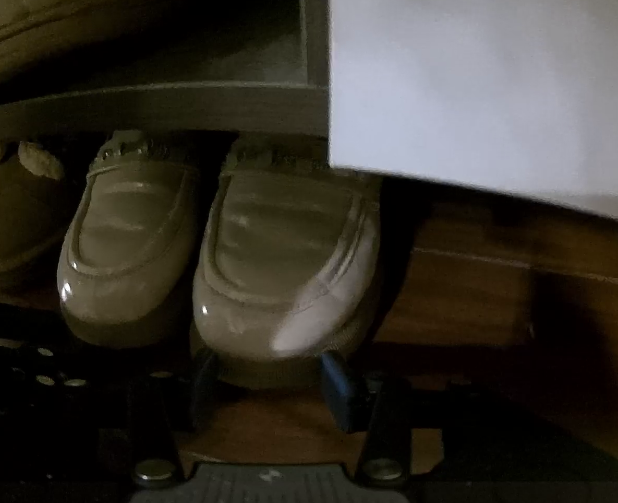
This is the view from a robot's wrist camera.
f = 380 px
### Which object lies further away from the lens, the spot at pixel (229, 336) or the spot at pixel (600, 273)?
the spot at pixel (600, 273)

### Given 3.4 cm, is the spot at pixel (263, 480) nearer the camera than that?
no

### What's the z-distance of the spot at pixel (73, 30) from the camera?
12.1 cm

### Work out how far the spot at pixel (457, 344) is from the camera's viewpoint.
17.9 cm

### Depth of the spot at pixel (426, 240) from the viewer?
21.9 cm

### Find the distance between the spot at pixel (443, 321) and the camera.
18.7 cm

